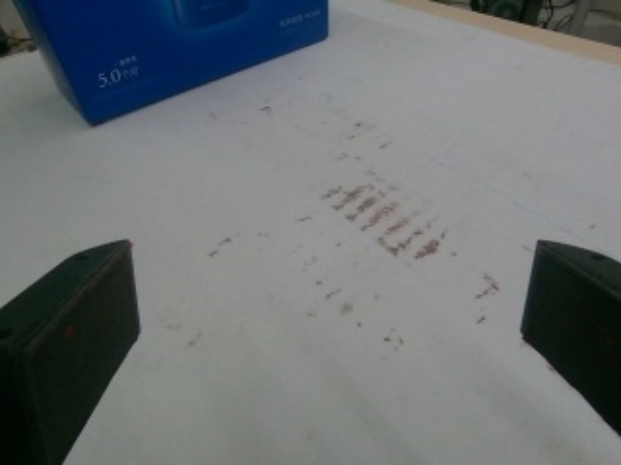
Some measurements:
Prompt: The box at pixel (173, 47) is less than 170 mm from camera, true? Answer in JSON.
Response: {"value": false}

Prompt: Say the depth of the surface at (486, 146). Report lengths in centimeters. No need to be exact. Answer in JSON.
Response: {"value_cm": 27}

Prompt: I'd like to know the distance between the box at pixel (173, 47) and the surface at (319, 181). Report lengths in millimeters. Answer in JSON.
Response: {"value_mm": 175}

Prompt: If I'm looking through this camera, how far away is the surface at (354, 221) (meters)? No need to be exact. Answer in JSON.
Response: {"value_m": 0.23}

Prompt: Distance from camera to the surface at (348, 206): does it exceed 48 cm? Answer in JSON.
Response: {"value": false}

